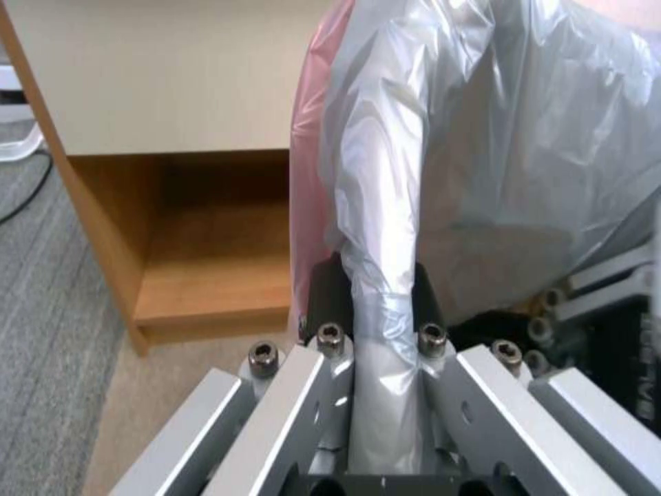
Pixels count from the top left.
- I'm trying to figure out if point [19, 158] or point [246, 234] is closer to the camera. Which? Return JSON.
- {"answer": "point [246, 234]"}
- I'm trying to figure out if point [246, 284] or point [67, 53] is closer to the camera. Which? Return JSON.
- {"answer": "point [67, 53]"}
- I'm trying to figure out if point [235, 70] or point [57, 367] is closer to the camera. Which? Return JSON.
- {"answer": "point [235, 70]"}
- Between point [283, 435] and point [19, 158], how far is it? Measure in inches. Return JSON.
- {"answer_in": 38.7}
- Is it more than 1 inch from the camera to point [283, 435]? Return JSON.
- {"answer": true}
- I want to know how far point [57, 367] is from point [235, 70]. Measure in inches. Return JSON.
- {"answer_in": 17.8}
